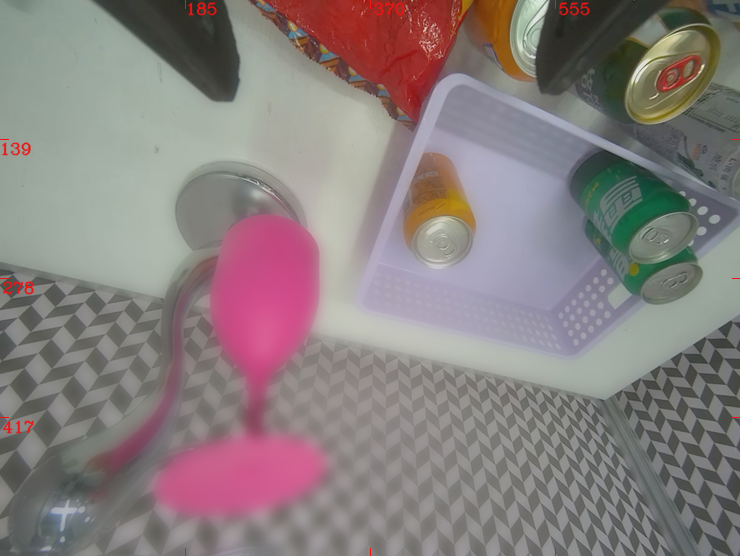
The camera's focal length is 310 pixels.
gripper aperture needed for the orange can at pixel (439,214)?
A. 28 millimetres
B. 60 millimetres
B.
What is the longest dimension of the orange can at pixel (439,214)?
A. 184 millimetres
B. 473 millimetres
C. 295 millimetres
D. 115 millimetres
D.
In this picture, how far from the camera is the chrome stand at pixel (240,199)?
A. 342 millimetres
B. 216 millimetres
A.
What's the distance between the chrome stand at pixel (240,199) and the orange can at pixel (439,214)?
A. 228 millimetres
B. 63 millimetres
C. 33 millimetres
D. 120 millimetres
A.
